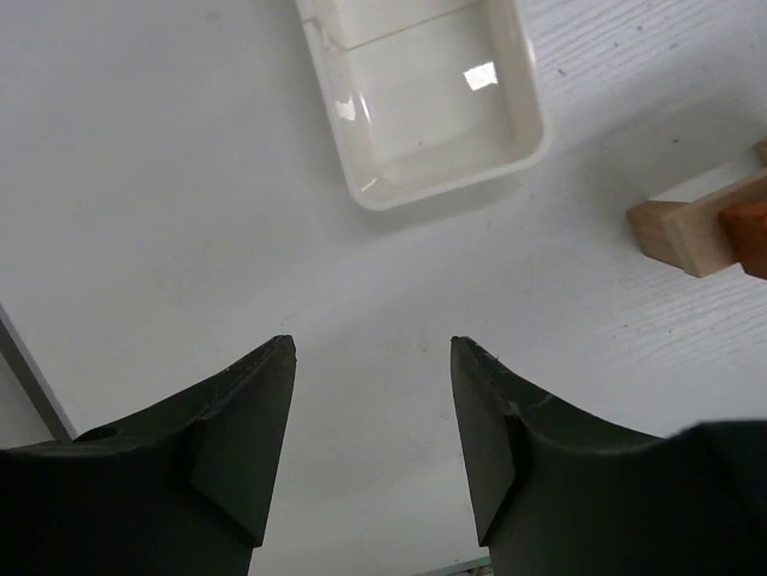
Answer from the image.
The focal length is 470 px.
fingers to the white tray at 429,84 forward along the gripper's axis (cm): 18.1
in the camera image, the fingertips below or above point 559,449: above
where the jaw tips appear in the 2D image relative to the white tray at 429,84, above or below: below
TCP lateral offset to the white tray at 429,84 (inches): right by 1.2
